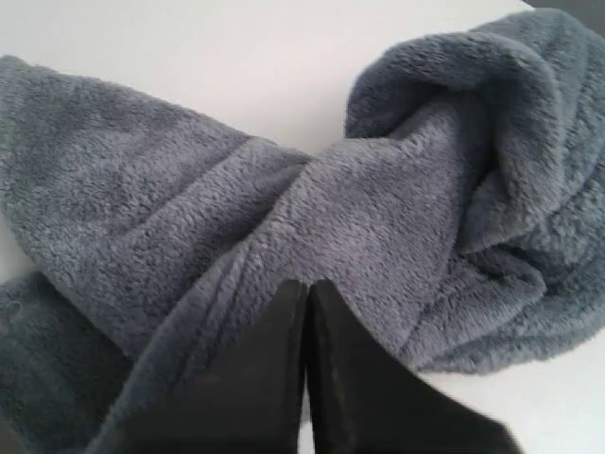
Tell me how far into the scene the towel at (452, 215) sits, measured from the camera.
It's about 18.0 centimeters away.
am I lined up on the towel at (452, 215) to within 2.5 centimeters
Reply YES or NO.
NO
